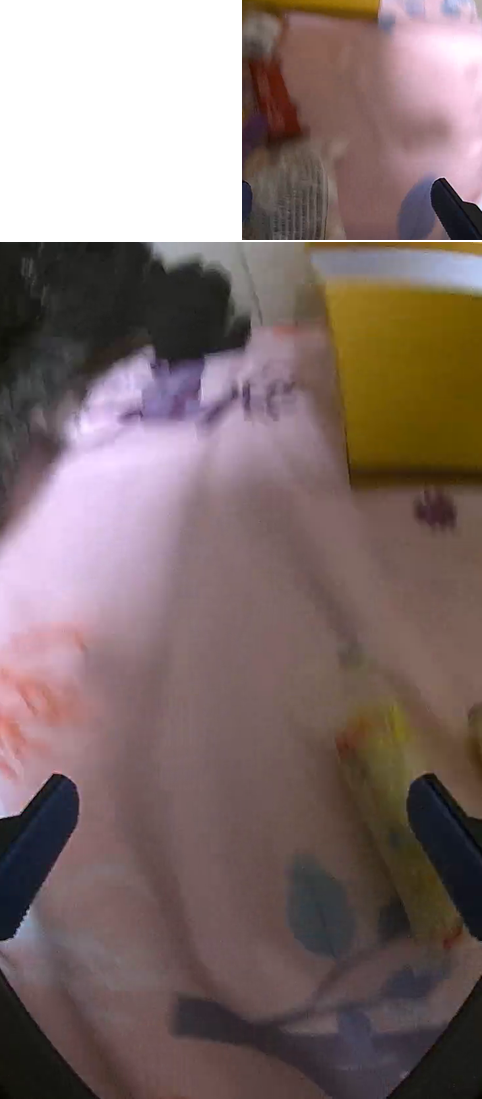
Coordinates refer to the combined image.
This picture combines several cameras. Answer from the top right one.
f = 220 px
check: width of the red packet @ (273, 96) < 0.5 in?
no

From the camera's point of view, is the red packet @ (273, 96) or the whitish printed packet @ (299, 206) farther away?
The farther one is the red packet.

